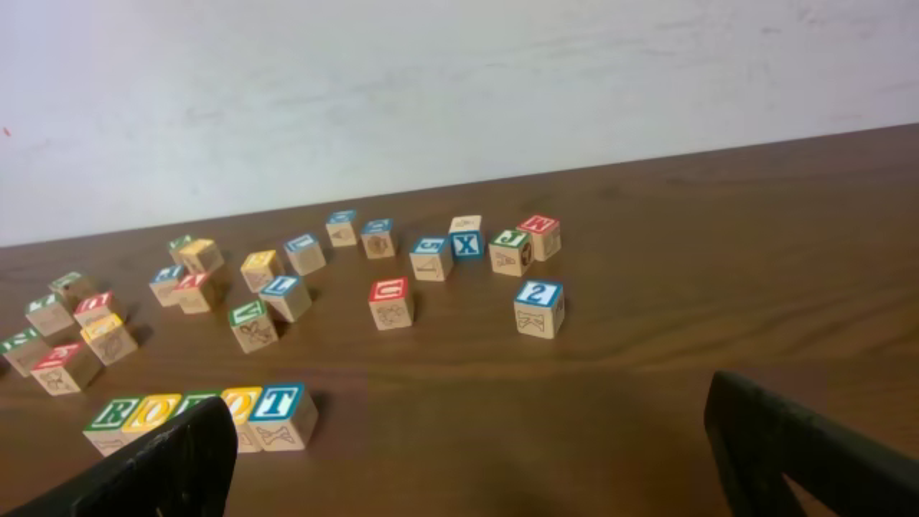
The red-edged block seen at x=391, y=289 lies ahead of the gripper tips, along the gripper axis, by 27 cm.
I need to move sideways to line up with the red-edged block seen at x=391, y=289, and the move is 5 cm left.
To grasp the wooden block seen at x=540, y=296, the jaws have to slide right.
Moving straight along its axis, the tool tip reaches the level of the wooden block seen at x=540, y=296 after 23 cm.
